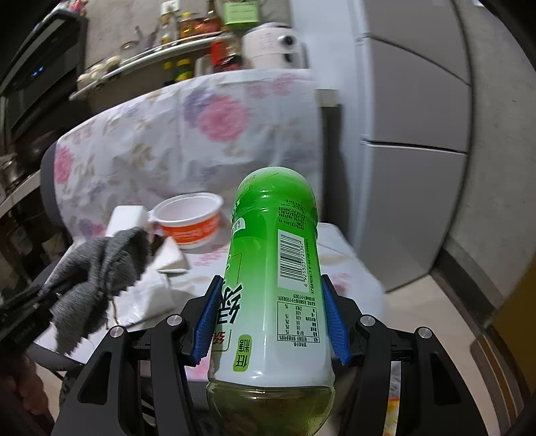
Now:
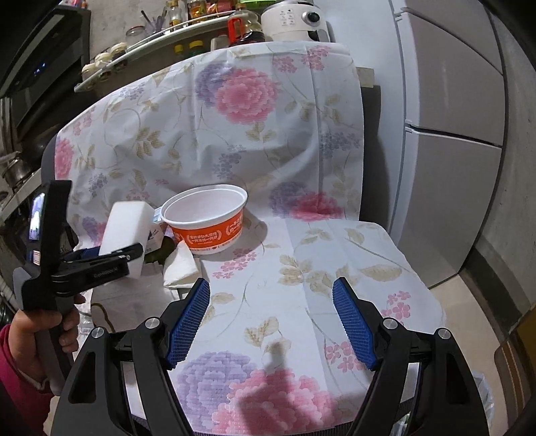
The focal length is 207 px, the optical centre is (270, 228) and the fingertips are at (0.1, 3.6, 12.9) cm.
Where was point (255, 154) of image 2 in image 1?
[229, 168]
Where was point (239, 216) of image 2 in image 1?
[216, 218]
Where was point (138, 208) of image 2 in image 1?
[137, 211]
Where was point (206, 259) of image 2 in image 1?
[188, 252]
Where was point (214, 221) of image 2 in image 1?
[195, 220]
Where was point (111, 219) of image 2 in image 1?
[112, 220]
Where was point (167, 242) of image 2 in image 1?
[157, 239]
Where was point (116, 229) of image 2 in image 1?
[117, 229]
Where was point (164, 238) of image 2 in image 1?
[155, 235]
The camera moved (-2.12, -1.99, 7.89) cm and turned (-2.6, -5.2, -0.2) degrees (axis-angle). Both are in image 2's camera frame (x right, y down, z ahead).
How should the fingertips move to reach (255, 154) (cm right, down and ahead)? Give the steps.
In image 1: (229, 168)
Lens distortion: small
Corrected for the turn = (229, 168) rotated by (2.6, 5.2, 0.2) degrees = (248, 158)
Disparity in x = 248 - 255 = -7 px, too small to triangulate
Depth ≈ 34.2 cm
Right of the camera ≈ -2.6 cm
Down from the camera ≈ -12.8 cm
From the fingertips = (right, down, depth) - fingertips = (-2.6, -12.8, 34.2) - (0.1, 3.6, 12.9) = (-2.7, -16.4, 21.3) cm
Would the fingertips close on that exact spot? no
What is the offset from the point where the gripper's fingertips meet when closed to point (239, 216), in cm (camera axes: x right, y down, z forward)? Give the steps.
In image 1: (216, 218)
Lens distortion: small
Corrected for the turn = (216, 218) rotated by (2.6, 5.2, 0.2) degrees = (236, 209)
Disparity in y = 209 - 216 = -7 px, too small to triangulate
Depth ≈ 30.9 cm
Right of the camera = (x - centre x) · depth / focal length = (239 - 270) · 30.9 / 207 = -4.6 cm
Down from the camera = (y - centre y) · depth / focal length = (216 - 228) · 30.9 / 207 = -1.8 cm
From the fingertips = (right, down, depth) - fingertips = (-4.6, -1.8, 30.9) - (0.1, 3.6, 12.9) = (-4.7, -5.4, 18.0) cm
Would the fingertips close on that exact spot? no
